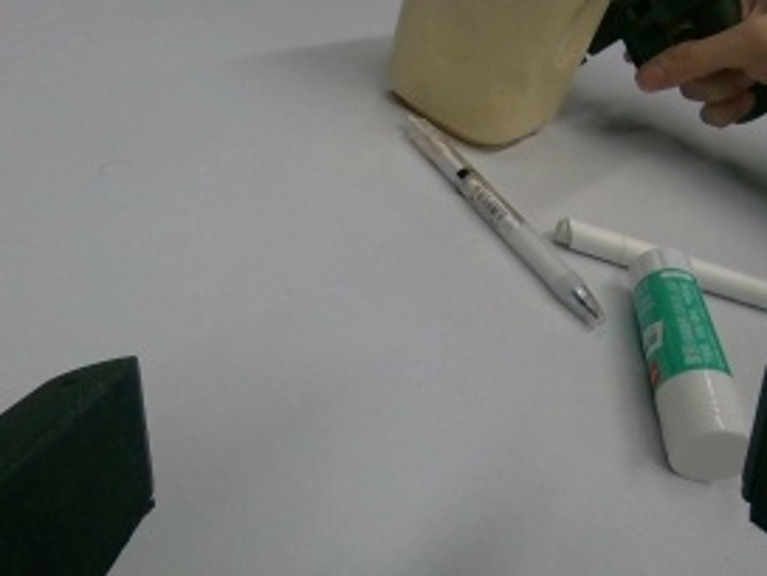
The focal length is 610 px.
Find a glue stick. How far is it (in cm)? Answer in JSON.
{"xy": [700, 413], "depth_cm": 18.7}
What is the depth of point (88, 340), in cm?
17.6
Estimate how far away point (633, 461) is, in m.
0.198
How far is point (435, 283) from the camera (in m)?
0.234
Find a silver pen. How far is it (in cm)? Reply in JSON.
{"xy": [534, 249], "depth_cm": 25.2}
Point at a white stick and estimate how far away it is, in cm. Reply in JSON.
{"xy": [579, 235], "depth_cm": 26.9}
